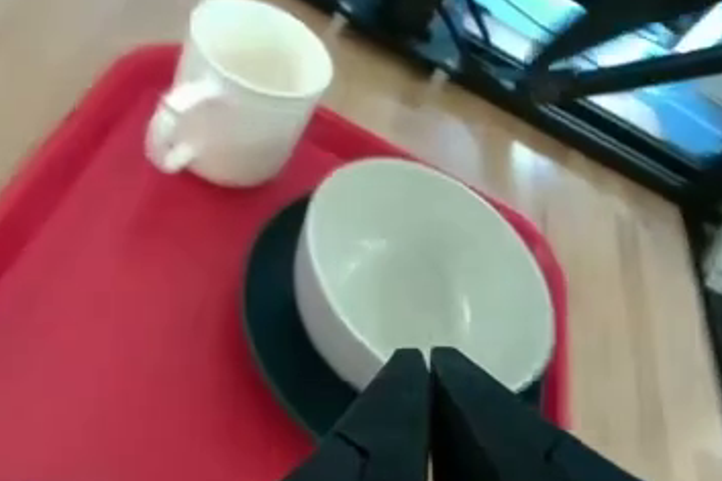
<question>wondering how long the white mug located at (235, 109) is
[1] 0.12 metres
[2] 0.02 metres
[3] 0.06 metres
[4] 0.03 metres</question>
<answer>1</answer>
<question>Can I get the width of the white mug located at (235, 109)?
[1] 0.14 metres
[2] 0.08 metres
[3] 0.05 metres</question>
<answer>2</answer>
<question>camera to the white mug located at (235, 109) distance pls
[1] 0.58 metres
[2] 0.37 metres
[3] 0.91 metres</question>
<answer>2</answer>
